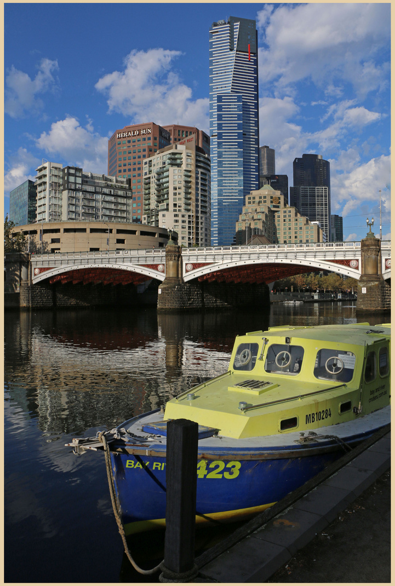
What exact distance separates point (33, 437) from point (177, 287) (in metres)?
48.9

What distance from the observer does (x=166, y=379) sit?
734 inches

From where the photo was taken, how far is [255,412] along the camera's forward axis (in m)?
7.44

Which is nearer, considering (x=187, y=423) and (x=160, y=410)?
(x=187, y=423)

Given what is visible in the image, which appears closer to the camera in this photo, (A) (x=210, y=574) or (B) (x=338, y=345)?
(A) (x=210, y=574)

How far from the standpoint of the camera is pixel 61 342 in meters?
31.5

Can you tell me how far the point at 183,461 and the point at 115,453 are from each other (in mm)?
2443

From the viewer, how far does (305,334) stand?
389 inches

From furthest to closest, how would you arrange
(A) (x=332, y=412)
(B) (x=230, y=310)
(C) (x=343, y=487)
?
(B) (x=230, y=310), (A) (x=332, y=412), (C) (x=343, y=487)

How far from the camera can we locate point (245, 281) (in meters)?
70.7

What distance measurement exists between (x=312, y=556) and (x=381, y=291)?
48.6 metres

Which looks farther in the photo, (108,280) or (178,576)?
(108,280)

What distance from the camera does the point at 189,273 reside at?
6047 cm

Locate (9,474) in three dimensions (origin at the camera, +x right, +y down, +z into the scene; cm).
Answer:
(-398, 382, 919)

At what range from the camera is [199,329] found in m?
40.1

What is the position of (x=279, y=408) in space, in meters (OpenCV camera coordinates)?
(1.45, 2.04, 7.66)

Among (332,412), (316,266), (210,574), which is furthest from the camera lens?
(316,266)

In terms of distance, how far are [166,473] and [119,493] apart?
247 centimetres

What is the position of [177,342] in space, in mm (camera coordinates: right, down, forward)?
(-1442, 3536, 30999)

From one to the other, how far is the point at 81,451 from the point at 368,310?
4770cm

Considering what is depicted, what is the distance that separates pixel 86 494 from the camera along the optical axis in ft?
27.0

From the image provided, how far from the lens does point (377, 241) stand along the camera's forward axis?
4975cm

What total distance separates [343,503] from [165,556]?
2.42 m
